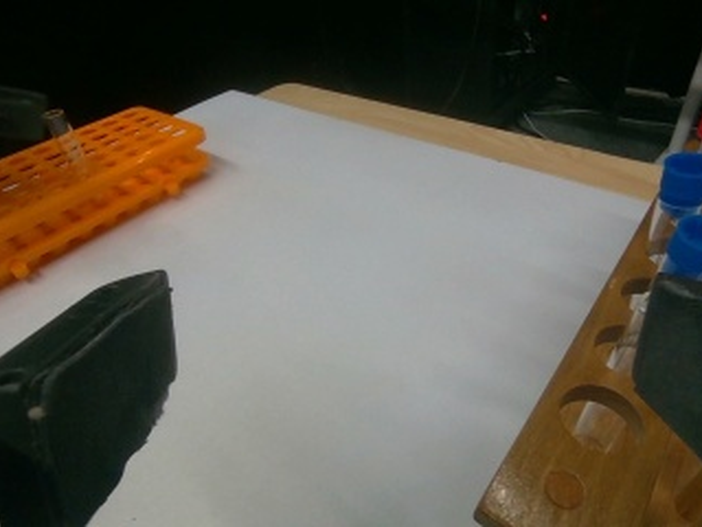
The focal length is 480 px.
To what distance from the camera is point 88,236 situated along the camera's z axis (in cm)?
40.3

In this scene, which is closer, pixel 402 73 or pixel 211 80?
pixel 211 80

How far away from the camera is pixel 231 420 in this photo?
25.2 cm

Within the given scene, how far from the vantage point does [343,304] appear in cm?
31.0

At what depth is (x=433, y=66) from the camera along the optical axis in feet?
4.976

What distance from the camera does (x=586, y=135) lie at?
1.717 metres

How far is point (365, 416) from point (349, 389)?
18 mm

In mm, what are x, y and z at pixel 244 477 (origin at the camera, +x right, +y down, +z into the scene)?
(-51, 102, 227)

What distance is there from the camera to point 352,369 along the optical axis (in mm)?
269

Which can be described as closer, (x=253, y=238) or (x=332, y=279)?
(x=332, y=279)

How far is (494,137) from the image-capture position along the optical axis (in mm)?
507

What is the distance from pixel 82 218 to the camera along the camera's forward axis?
0.392m

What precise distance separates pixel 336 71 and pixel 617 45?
89.9 centimetres

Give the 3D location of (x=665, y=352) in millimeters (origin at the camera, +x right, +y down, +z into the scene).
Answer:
(52, 15, 78)

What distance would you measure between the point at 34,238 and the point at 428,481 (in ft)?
1.133

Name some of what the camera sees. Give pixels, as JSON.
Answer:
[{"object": "wooden rack", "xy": [593, 438]}]

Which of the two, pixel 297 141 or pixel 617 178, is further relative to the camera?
pixel 297 141

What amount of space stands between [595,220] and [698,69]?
1377 millimetres
